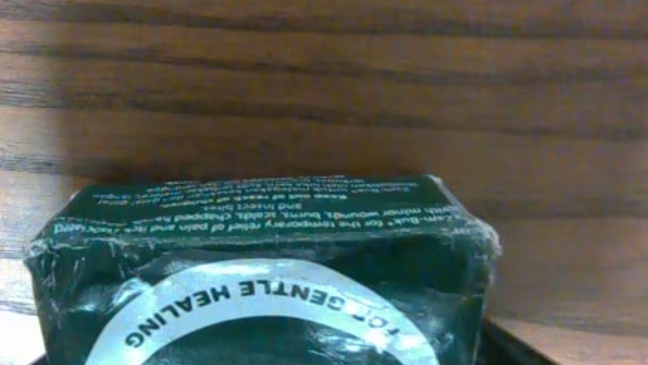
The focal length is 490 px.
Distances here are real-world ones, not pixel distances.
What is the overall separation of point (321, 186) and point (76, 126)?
43 millimetres

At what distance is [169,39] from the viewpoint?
7.6 cm

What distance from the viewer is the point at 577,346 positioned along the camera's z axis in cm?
10.6

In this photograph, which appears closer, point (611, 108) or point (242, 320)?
point (242, 320)

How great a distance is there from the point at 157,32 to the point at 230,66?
0.042 ft

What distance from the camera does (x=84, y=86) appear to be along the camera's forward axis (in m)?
0.077

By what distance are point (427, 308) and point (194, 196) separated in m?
0.038

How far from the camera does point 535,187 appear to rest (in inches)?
3.66

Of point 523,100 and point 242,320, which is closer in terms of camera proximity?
point 242,320

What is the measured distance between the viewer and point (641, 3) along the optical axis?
0.085m

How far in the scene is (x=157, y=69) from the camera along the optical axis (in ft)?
0.253

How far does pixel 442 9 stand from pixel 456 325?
0.049 metres

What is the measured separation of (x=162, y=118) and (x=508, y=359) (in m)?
0.068

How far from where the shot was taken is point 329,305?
6.5 centimetres

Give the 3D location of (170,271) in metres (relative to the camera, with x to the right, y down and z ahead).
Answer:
(-0.020, 0.012, 0.062)

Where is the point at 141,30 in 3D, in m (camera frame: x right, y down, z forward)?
(-0.029, -0.024, 0.075)

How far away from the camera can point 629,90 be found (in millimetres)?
90

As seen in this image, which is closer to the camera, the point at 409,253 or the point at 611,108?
the point at 409,253

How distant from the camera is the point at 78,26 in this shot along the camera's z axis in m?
0.074

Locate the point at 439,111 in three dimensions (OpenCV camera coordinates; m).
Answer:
(0.019, -0.012, 0.086)

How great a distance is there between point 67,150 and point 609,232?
0.331 ft
